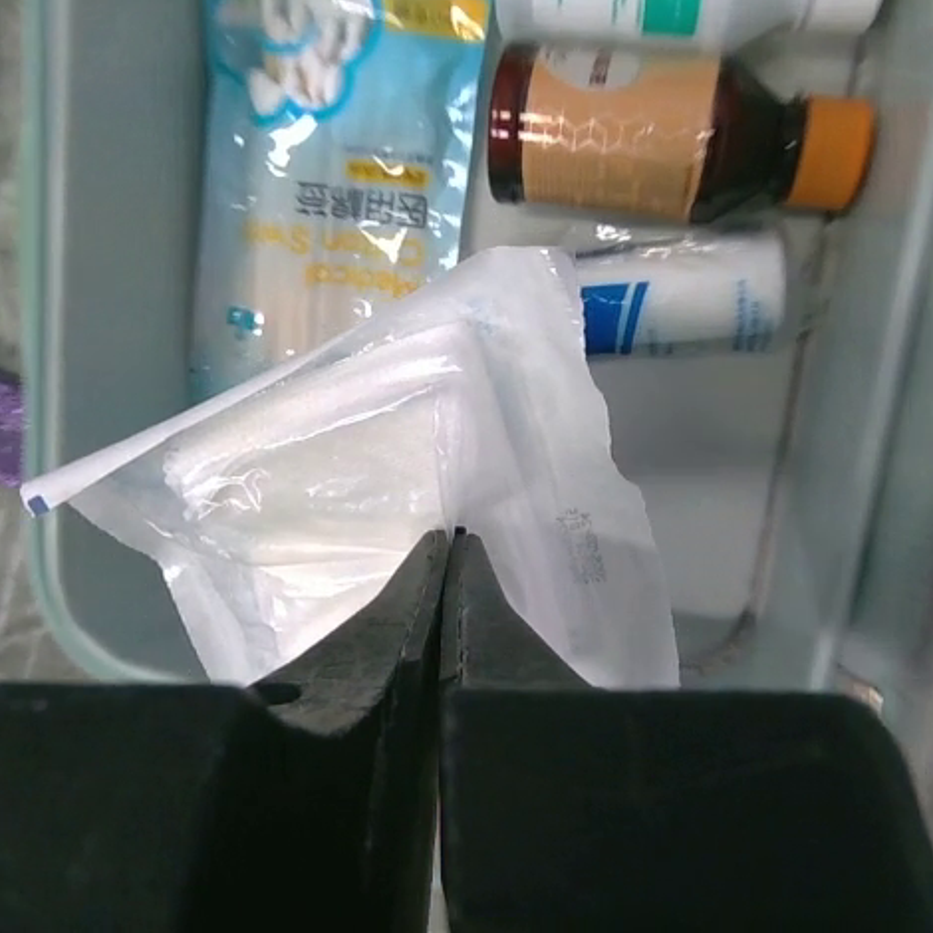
[INFO] the brown bottle width: 1.6 in
[INFO] the brown bottle len: 3.9 in
